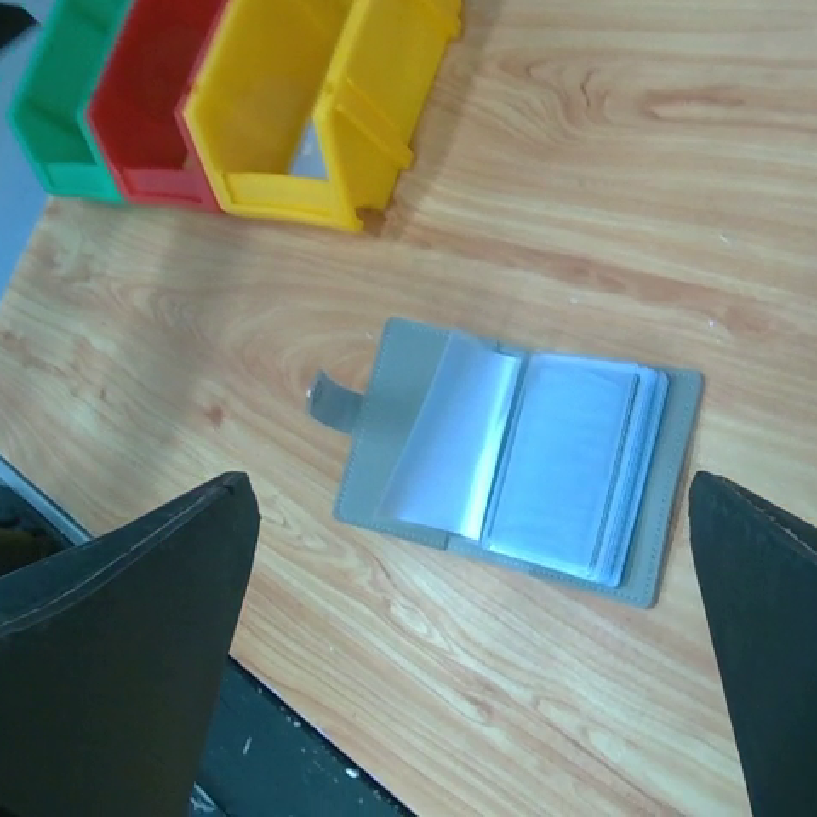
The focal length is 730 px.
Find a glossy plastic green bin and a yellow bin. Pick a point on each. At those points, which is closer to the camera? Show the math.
Glossy plastic green bin: pixel (65, 72), depth ≈ 58.5 cm
Yellow bin: pixel (349, 63), depth ≈ 37.9 cm
Comparison: 37.9 < 58.5
Answer: yellow bin
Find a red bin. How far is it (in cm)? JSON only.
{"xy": [135, 114], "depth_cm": 52.6}
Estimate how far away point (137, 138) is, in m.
0.531
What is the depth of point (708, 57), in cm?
35.8
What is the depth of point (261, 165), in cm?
47.7
